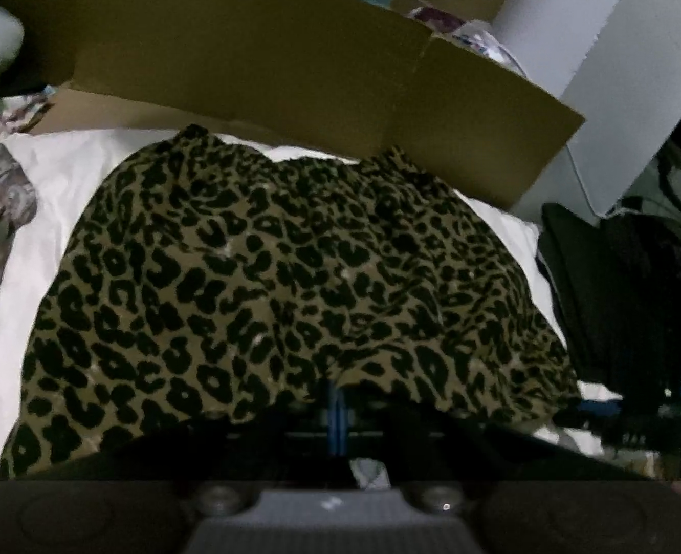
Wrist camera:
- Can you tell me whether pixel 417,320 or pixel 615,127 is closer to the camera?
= pixel 417,320
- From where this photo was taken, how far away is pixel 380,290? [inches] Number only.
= 12.7
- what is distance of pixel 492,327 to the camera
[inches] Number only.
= 13.0
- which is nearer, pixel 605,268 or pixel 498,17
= pixel 605,268
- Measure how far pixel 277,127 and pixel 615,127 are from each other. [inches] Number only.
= 20.7
